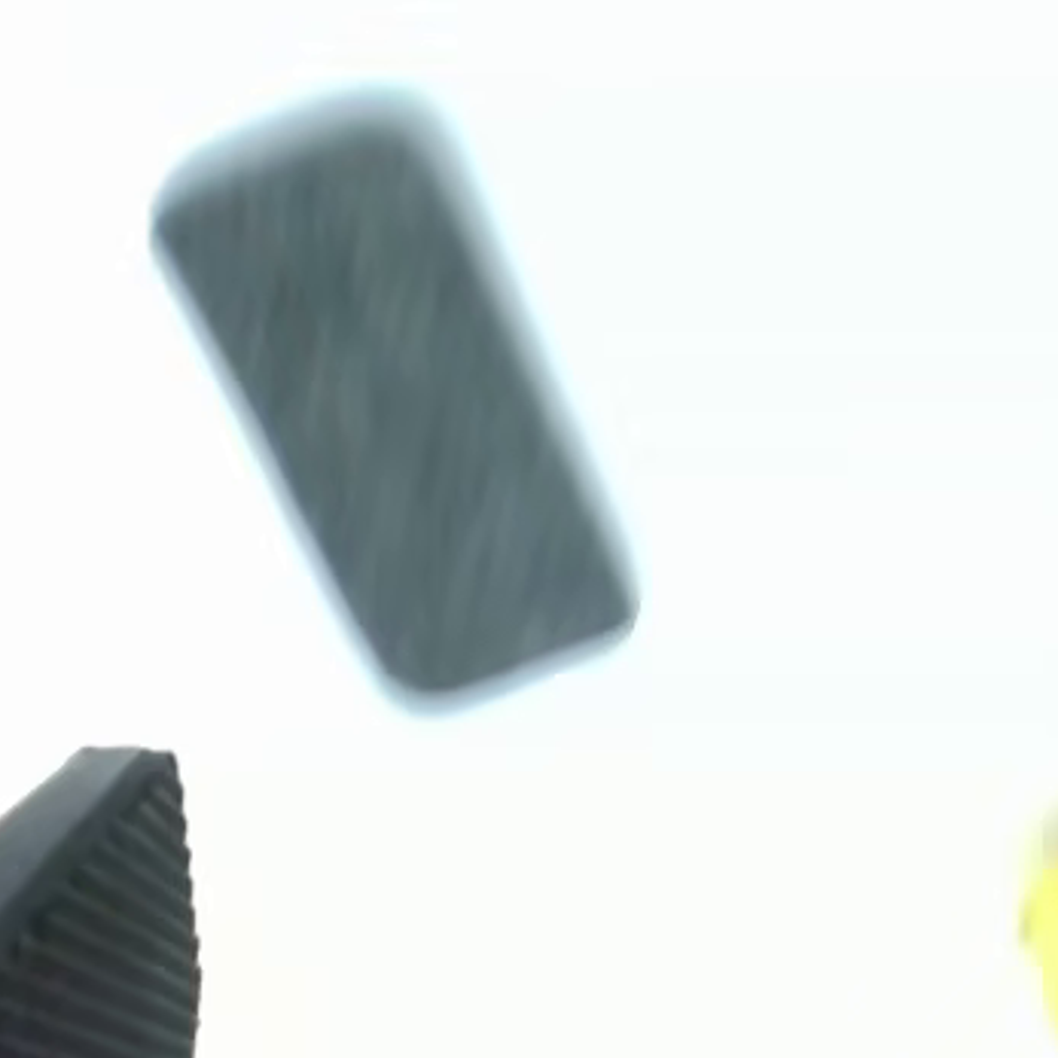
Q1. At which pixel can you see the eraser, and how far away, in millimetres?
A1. (394, 394), 309 millimetres

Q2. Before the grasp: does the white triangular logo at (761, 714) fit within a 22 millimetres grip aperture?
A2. I don't see any white triangular logo in this image.

